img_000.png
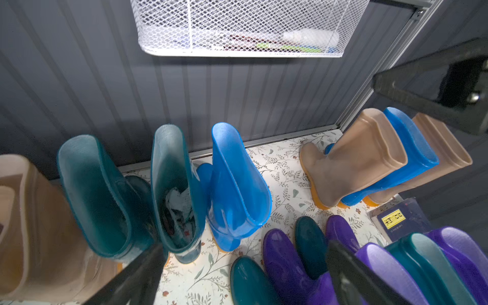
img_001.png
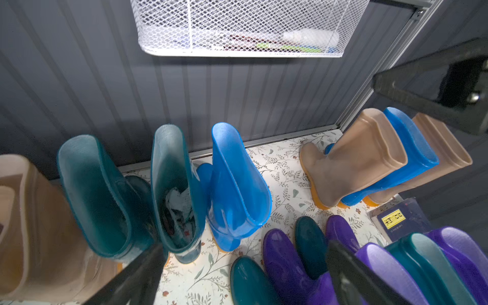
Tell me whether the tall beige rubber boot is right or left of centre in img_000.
Right
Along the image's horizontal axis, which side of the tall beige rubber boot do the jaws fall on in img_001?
Left
